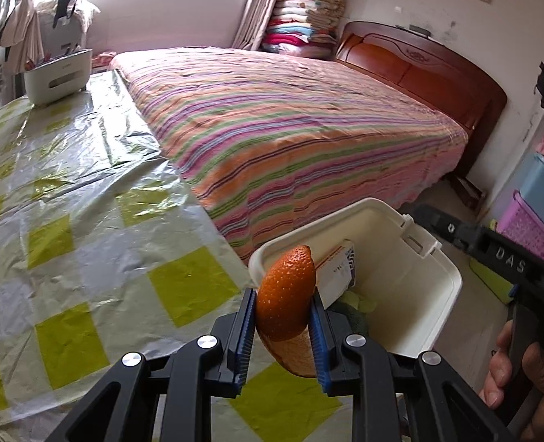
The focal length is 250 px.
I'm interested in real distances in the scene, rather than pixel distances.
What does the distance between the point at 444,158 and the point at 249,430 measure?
1.465m

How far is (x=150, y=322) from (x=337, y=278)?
0.713 ft

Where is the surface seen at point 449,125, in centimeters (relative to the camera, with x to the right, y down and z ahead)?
(118.0, -66.2, 128.4)

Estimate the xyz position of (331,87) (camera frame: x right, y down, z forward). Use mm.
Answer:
(229, -532, 875)

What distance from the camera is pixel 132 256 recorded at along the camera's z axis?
18.4 cm

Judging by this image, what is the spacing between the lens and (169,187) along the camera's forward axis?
256 millimetres

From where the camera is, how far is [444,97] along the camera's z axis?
1.457 metres

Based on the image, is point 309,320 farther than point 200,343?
Yes

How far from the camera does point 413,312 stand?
286 millimetres

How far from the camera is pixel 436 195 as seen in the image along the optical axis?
1.446 metres

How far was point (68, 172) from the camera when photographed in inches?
9.50

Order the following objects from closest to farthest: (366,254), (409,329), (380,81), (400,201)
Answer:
(409,329) < (366,254) < (400,201) < (380,81)

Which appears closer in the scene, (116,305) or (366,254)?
(116,305)

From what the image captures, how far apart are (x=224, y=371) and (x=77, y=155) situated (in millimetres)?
360

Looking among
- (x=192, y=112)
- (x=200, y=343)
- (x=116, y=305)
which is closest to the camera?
(x=200, y=343)

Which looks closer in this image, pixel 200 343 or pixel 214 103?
pixel 200 343

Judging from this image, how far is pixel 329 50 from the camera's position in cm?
217.1

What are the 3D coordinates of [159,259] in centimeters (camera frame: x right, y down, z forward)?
(-9.2, 3.1, 18.9)

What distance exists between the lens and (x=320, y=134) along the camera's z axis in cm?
43.7

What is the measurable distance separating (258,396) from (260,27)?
298.9 centimetres

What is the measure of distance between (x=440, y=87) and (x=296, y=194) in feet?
6.439

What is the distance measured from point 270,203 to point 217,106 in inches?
9.05

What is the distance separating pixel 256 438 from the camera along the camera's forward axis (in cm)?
10.7
